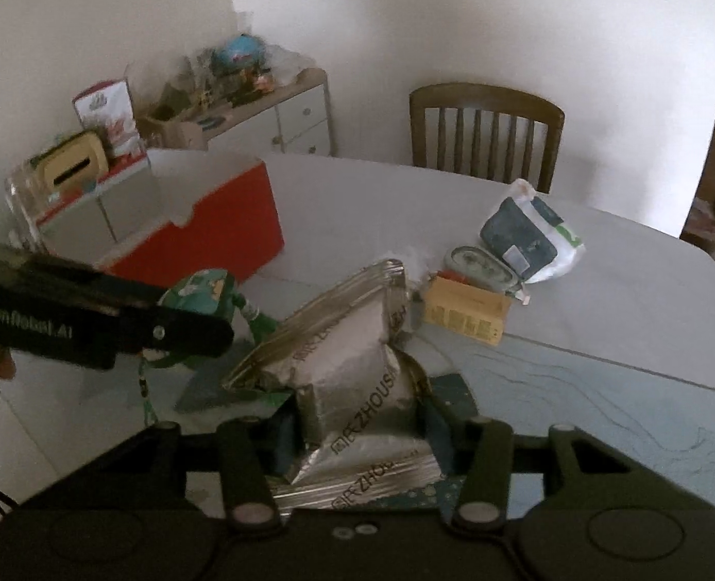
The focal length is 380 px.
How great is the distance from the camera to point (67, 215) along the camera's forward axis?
40.5 cm

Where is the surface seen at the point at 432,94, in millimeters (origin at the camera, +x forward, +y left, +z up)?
(975, -208, 560)

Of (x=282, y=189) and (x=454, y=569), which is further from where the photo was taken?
(x=282, y=189)

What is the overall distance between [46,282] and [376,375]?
0.119 meters

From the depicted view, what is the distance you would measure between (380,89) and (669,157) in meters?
0.945

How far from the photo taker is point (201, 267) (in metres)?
0.336

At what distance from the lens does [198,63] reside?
96.6 cm

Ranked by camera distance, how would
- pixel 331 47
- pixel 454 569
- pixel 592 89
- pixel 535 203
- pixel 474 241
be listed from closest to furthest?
pixel 454 569, pixel 535 203, pixel 474 241, pixel 592 89, pixel 331 47

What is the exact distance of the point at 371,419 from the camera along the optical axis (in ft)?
0.402

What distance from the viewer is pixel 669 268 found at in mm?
355

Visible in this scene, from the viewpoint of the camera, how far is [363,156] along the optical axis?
4.276 feet

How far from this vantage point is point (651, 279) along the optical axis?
0.343 m

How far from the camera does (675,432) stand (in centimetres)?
21.1

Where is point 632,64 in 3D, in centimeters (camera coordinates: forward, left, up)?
(72.5, -75.8, 65.3)

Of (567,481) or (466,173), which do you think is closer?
(567,481)

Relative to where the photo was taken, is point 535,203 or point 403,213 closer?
point 535,203

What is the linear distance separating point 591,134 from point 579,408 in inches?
40.34

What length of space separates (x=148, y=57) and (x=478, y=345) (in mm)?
1053

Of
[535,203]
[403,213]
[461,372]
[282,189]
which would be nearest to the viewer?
[461,372]

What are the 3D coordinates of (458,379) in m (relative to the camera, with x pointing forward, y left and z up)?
(0.281, -0.077, -0.067)

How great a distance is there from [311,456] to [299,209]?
0.419 m

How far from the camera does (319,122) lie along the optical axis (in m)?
1.181

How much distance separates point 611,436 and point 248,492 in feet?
0.897
